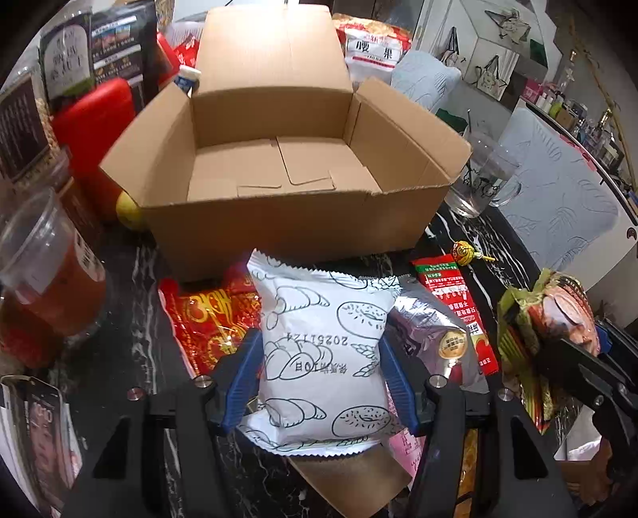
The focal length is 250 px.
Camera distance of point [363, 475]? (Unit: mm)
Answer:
122
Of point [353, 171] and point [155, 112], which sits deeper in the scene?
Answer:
point [353, 171]
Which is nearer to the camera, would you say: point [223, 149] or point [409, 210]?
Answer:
point [409, 210]
